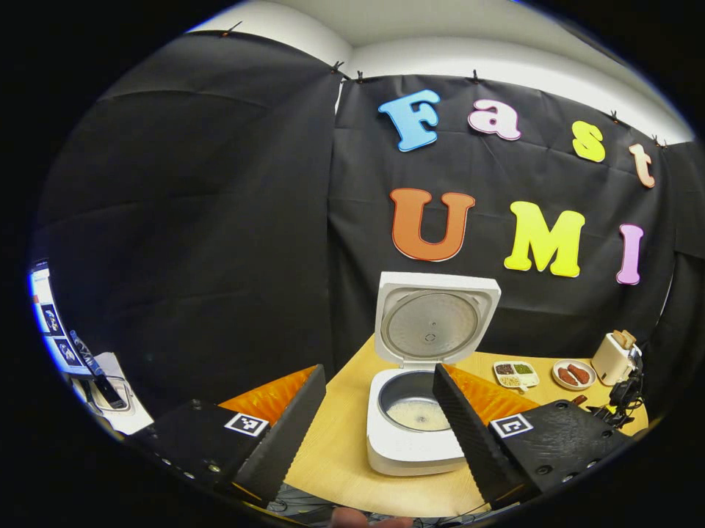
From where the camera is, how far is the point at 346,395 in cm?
50.7

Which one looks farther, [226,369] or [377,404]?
[226,369]

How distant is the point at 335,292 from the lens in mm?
992

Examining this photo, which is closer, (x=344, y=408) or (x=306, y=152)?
(x=344, y=408)

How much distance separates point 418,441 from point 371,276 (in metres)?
0.724

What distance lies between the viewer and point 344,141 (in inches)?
34.66

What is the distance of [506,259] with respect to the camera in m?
0.727

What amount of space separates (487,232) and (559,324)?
54.3 centimetres

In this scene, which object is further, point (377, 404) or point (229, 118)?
point (229, 118)

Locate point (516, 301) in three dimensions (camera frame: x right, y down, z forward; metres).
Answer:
(0.609, 0.160, 0.713)

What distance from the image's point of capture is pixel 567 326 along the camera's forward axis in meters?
0.616

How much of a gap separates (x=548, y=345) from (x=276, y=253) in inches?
44.89

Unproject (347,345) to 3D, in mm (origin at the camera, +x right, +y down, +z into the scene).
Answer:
(-31, 417, 1009)

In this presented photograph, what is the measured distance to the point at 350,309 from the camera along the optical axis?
38.54 inches

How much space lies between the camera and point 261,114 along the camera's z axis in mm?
590

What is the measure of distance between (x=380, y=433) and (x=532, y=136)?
114.4 cm

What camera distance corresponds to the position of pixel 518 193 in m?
0.678
